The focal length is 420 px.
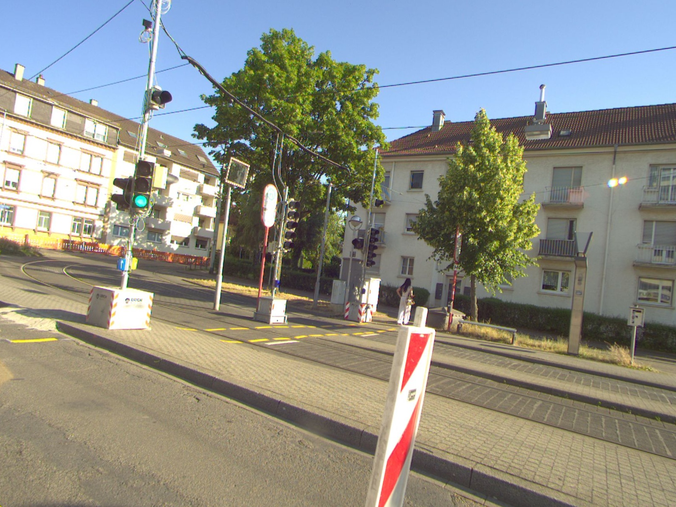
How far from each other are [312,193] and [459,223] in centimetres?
729

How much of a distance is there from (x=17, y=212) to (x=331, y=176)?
118 ft

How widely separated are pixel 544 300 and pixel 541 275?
4.44 ft

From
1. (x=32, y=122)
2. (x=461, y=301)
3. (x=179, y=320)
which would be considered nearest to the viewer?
(x=179, y=320)

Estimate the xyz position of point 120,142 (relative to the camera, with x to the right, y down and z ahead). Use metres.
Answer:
(-24.18, -11.88, 47.45)

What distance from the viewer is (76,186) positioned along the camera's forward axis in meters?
44.2

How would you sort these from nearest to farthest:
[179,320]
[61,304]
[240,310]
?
[61,304] < [179,320] < [240,310]

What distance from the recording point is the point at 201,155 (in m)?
59.9

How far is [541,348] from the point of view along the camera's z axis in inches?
521

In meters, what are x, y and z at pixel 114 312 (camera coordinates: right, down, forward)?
(-3.63, 0.92, 6.84)

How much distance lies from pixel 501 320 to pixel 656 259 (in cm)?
824

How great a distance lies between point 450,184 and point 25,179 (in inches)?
1687

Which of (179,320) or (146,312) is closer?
(146,312)

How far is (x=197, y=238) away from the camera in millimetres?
56297

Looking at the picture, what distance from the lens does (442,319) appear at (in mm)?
14862

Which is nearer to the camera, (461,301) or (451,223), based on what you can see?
(451,223)

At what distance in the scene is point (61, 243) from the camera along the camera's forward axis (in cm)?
3793

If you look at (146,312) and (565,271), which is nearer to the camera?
(146,312)

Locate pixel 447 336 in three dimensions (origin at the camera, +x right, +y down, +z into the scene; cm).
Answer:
(355, 257, 1331)

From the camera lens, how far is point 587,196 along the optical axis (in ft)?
75.8

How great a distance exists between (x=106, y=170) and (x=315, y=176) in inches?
1433

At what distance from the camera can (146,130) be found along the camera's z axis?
291 inches

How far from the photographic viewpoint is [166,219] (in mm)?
52529
